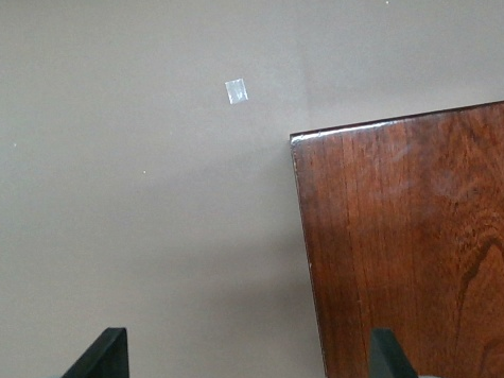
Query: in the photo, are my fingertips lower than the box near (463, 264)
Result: Yes.
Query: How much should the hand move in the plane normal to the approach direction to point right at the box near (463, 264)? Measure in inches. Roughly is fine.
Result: It's 7 in right and 1 in down.
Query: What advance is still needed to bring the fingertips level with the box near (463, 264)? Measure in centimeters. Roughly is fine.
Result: 18 cm ahead.
